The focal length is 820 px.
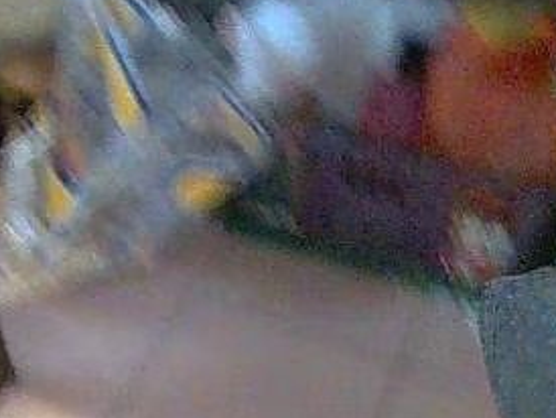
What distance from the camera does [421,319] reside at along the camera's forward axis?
103.5 centimetres

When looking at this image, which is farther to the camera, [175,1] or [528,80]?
[175,1]

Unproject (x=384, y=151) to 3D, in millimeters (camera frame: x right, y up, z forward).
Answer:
(119, 65, 982)

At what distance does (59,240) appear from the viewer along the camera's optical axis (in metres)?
0.991

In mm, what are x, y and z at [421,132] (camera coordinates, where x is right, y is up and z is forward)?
(159, 85, 980)

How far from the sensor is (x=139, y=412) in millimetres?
915

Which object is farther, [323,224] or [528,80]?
[323,224]

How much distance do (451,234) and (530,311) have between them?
949 mm

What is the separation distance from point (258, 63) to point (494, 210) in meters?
0.317

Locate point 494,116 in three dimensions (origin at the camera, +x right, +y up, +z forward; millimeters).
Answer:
(231, 99, 947)

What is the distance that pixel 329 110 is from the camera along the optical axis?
1085 mm

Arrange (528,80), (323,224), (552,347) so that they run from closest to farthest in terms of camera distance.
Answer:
(552,347), (528,80), (323,224)

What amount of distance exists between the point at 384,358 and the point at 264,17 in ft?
1.401

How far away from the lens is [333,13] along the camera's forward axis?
3.485ft

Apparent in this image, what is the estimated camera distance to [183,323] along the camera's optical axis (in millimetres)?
1014

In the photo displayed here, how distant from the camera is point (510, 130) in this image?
3.122 ft

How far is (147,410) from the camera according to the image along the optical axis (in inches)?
36.13

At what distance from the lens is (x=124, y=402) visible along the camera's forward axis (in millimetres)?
923

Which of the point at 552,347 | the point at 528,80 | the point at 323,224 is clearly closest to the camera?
the point at 552,347

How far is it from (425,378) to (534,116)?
1.024 ft

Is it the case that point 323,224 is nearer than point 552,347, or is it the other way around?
point 552,347

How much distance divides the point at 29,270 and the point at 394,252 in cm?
46.7

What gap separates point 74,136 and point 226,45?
8.74 inches
